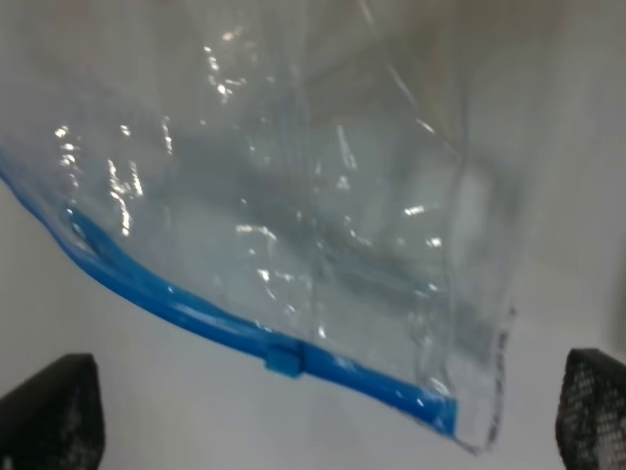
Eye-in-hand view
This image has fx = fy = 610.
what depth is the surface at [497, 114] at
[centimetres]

15.8

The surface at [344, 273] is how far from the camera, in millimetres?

195

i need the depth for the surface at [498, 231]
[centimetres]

15.9

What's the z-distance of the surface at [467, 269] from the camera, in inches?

6.5

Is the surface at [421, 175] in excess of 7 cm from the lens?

yes

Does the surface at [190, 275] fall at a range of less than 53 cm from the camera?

yes

